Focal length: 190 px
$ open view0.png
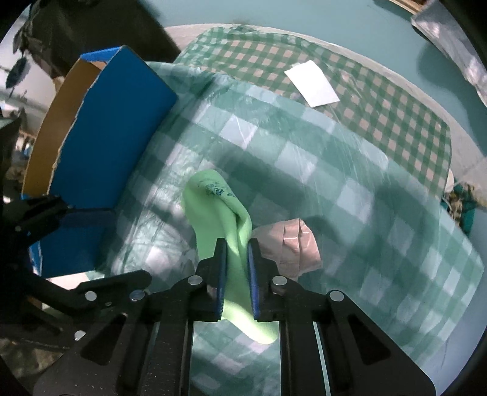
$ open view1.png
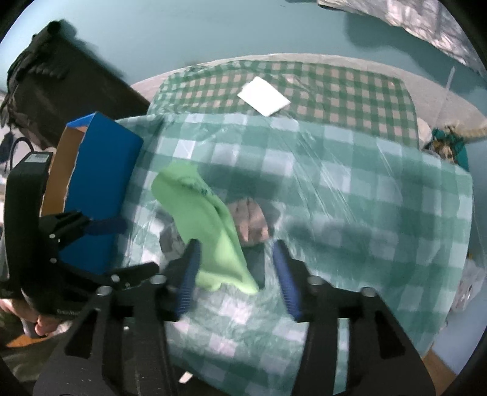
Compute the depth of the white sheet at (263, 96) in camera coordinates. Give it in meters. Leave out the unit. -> 0.605
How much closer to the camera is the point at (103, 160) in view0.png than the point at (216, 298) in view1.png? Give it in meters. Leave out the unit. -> 0.030
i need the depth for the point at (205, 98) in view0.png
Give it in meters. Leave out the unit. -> 0.206
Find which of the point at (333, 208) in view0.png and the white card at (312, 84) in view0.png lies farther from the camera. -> white card at (312, 84) in view0.png
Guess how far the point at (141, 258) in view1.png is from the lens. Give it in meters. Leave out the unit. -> 0.253
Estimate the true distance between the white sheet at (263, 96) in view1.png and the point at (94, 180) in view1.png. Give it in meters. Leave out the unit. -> 0.598
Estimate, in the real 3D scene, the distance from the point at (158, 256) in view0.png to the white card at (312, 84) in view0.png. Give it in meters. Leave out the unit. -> 0.616
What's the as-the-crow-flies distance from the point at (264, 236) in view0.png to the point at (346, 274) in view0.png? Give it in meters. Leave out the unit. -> 0.100
